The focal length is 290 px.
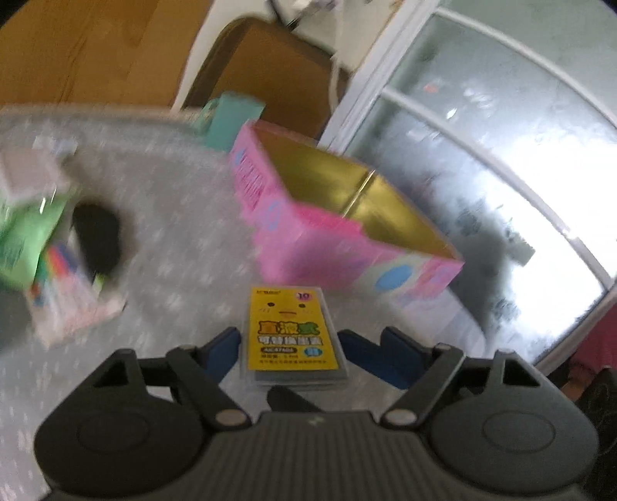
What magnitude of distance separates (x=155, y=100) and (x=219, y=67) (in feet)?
0.381

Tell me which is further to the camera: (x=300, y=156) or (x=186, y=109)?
(x=300, y=156)

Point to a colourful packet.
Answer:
[66,297]

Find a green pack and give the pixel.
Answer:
(23, 239)

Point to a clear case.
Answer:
(290, 334)

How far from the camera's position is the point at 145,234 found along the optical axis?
0.747ft

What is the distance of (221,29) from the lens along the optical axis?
324mm

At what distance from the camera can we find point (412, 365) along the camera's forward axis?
0.117 m

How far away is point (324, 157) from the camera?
52.1 cm

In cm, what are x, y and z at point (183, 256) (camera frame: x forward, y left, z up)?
(23.5, 11.5, 0.7)

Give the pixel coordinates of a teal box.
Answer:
(231, 116)

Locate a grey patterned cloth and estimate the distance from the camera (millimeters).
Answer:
[174, 251], 232 millimeters

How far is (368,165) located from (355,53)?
11.22 inches

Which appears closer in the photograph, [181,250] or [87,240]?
[87,240]

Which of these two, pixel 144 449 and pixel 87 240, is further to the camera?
pixel 87 240

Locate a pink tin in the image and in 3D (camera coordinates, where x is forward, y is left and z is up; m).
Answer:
[287,231], at (0.244, 0.023, 0.028)

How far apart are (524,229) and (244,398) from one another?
0.567 metres

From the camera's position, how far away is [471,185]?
51.1 cm

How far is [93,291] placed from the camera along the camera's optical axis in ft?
0.524

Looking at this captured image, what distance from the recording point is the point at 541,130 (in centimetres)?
39.3

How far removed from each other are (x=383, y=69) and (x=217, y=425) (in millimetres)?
724

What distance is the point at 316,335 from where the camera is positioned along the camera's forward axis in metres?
0.149

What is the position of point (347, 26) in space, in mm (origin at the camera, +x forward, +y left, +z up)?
(464, -69, 518)
